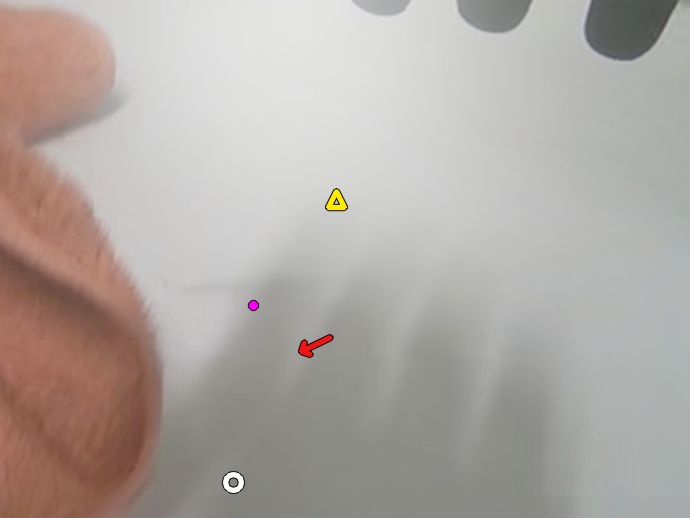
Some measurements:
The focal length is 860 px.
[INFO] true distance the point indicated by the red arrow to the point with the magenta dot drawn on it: 2 cm
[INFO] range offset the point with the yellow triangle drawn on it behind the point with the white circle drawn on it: 11 cm
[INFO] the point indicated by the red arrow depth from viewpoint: 23 cm
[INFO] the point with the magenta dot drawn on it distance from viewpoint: 24 cm
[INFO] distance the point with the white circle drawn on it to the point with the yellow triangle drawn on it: 13 cm
